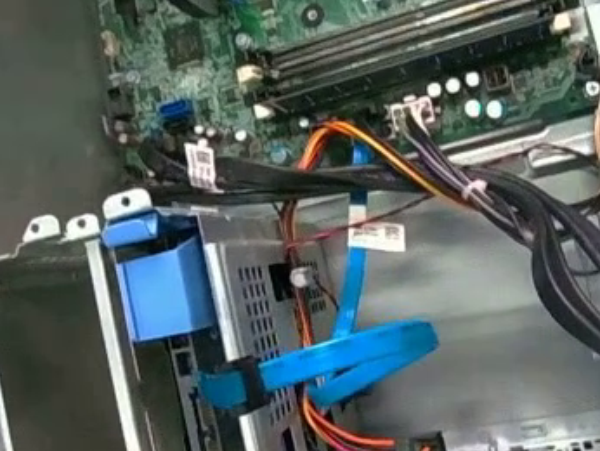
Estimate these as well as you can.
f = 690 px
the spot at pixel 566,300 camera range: 0.217 m.
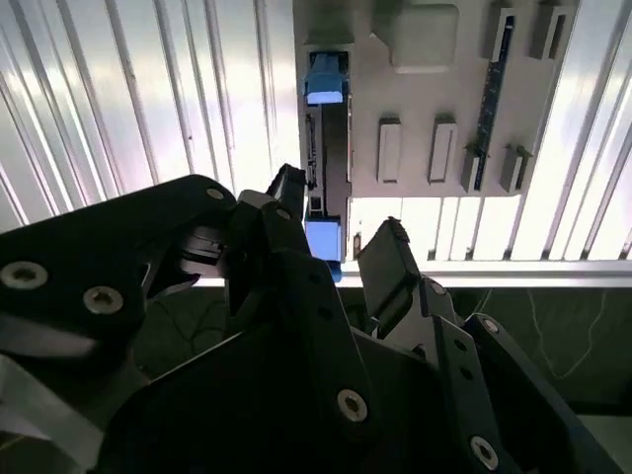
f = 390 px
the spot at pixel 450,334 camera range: 0.094 m.
